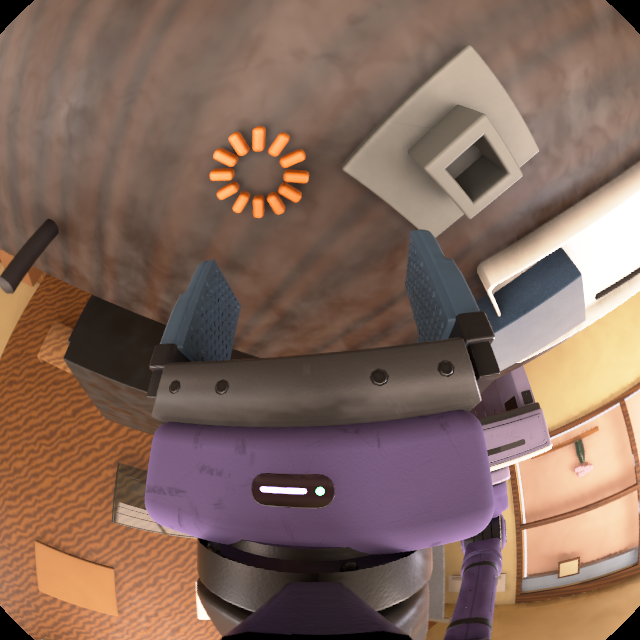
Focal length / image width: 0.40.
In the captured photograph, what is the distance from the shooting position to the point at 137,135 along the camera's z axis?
0.398 feet

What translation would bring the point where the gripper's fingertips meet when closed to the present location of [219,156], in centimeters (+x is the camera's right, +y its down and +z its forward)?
(-6.4, -8.5, 1.1)

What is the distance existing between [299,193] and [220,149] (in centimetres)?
6.6

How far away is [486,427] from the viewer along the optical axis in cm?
53.7

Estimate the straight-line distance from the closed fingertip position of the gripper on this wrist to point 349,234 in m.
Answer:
0.097

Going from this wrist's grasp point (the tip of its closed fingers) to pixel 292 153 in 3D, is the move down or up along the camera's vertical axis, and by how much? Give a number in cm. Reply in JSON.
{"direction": "up", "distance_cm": 8.5}

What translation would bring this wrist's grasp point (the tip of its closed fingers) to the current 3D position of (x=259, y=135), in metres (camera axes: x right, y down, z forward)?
(-0.035, -0.092, 0.002)

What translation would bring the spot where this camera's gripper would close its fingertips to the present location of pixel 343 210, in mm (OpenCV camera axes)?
(21, -61, 61)

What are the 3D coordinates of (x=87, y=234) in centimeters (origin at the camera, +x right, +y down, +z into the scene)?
(-24.1, -8.9, 18.1)

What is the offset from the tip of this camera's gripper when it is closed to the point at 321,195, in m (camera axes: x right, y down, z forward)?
(0.004, -0.069, 0.050)

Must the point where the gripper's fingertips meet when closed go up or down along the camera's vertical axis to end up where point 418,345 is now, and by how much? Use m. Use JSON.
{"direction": "down", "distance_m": 0.032}

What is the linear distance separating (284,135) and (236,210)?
0.068m

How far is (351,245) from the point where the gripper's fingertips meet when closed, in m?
0.102

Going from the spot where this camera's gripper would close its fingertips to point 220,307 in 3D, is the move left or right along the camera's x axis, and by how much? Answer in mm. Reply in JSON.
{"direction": "left", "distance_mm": 47}

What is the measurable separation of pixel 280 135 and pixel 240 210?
6.6cm

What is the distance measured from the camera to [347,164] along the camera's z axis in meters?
0.150

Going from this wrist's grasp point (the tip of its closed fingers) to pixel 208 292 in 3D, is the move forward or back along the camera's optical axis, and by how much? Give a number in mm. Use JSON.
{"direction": "back", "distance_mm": 18}

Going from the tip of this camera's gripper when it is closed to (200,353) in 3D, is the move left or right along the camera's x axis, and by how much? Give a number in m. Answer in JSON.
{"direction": "left", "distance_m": 0.047}

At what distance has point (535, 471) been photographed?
166.9 cm

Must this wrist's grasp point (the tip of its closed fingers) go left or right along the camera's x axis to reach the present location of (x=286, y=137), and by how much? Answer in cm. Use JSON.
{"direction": "left", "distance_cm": 1.8}
